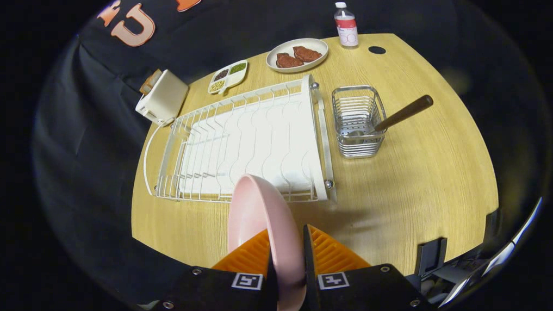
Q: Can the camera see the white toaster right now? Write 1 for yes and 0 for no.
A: 1
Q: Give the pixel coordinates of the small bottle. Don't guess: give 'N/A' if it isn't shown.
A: (347, 26)
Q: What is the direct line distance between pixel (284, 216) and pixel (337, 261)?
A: 51 millimeters
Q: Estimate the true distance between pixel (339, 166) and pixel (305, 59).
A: 351 millimeters
